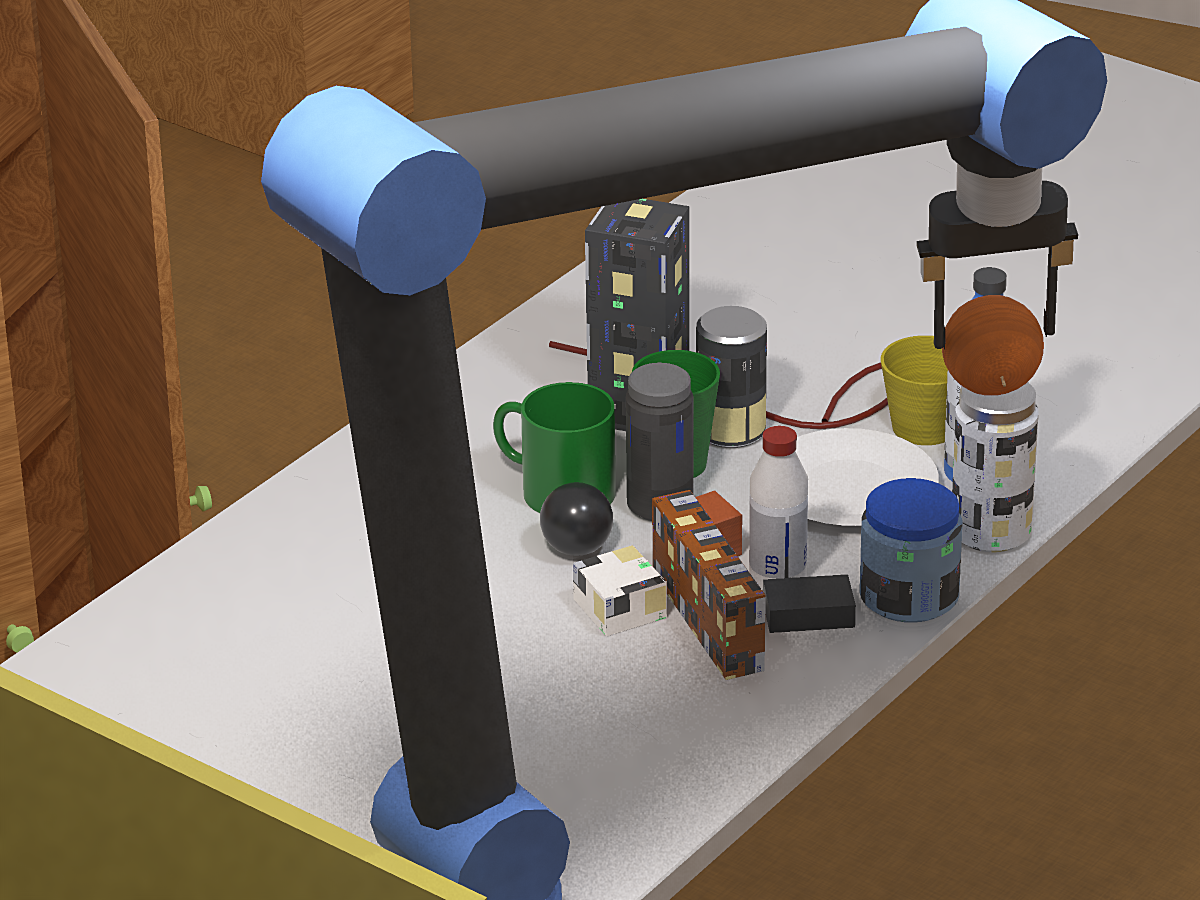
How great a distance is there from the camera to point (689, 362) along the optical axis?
3.720 meters

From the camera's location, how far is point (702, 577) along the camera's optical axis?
345.7cm

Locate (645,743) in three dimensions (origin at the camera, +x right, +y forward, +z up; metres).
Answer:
(0.039, 3.382, -0.249)

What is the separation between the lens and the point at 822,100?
2931 millimetres

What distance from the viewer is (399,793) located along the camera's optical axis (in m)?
3.124

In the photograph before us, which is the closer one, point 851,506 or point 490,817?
point 490,817

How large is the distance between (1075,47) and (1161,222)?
1117 millimetres

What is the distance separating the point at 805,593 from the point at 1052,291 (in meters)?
0.431

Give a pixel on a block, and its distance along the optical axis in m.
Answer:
[809,603], 3.509 m

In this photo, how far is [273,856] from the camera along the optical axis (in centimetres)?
309.6

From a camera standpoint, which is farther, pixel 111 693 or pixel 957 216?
pixel 111 693

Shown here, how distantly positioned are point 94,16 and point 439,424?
3.123 m

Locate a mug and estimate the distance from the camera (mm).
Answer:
(562, 439), 3620 mm

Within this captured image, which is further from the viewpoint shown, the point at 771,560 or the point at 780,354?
the point at 780,354

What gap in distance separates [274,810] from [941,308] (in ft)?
2.210

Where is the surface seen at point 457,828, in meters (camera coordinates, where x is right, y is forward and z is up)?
(-0.110, 3.074, -0.292)

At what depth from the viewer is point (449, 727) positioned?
3.019 m

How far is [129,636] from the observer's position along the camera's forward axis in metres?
3.522

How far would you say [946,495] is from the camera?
350.9 cm
